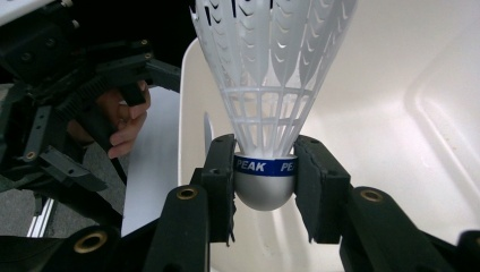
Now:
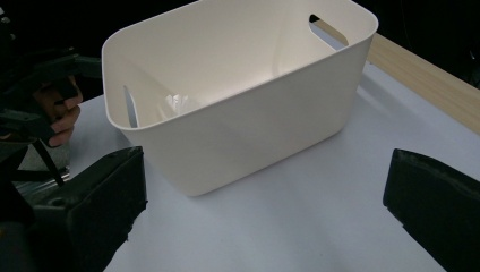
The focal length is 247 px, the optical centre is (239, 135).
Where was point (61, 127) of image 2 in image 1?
[122, 138]
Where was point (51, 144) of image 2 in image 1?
[110, 156]
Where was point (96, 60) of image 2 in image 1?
[173, 71]
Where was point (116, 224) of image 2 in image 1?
on the gripper
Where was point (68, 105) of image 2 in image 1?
[133, 114]
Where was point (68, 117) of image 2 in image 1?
[131, 127]
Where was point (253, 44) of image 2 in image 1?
[391, 62]
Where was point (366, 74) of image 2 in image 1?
out of view
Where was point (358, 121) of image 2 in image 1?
out of view
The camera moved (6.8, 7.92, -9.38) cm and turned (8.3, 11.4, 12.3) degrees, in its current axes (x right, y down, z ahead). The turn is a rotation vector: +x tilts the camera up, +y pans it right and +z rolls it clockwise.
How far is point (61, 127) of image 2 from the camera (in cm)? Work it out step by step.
In image 1: (122, 138)
Lens distortion: small
Without the rotation = (122, 138) rotated by (-8.3, -11.4, -12.3) degrees = (60, 211)
Shift in y = 211 − 127 = 84 px
Pixels from centre = 211 − 135 = 76 px
Depth = (focal length × move down − pixels from centre × move ahead) ÷ shift = (247 × 7.92 − 76 × (-9.38)) ÷ 84 = (1956.24 − (-712.88)) ÷ 84 = 2669.12 ÷ 84 = 31.8 cm
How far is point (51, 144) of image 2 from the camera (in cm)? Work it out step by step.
In image 1: (110, 156)
Lens distortion: small
Without the rotation = (110, 156) rotated by (-8.3, -11.4, -12.3) degrees = (47, 236)
Shift in y = 236 − 144 = 92 px
Pixels from centre = 236 − 135 = 101 px
Depth = (focal length × move down − pixels from centre × move ahead) ÷ shift = (247 × 7.92 − 101 × (-9.38)) ÷ 92 = (1956.24 − (-947.38)) ÷ 92 = 2903.62 ÷ 92 = 31.6 cm
